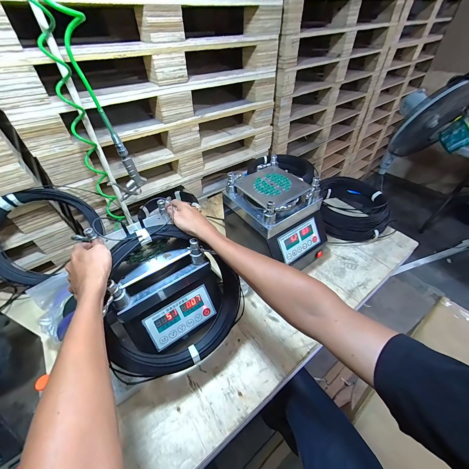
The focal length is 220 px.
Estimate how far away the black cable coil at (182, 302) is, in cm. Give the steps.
Edges: (169, 223), (169, 374)
Actual size ≈ 32.6 cm
Size in the image = 374 - 223 = 151 px
Depth = focal length · actual size / size in the image = 220 · 32.6 / 151 = 47.5 cm
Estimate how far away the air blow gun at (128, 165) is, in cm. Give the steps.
Edges: (112, 133), (140, 193)
Actual size ≈ 18.5 cm
Size in the image = √((140 - 112)² + (193 - 133)²) = 66 px
Depth = focal length · actual size / size in the image = 220 · 18.5 / 66 = 61.7 cm
